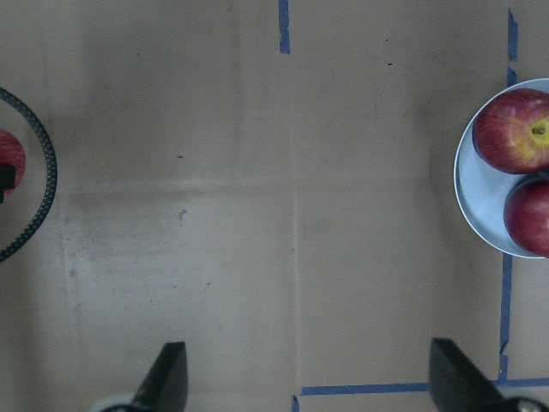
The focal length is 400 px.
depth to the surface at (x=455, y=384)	12 cm
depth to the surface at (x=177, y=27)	41 cm
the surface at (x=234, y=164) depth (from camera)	42 cm
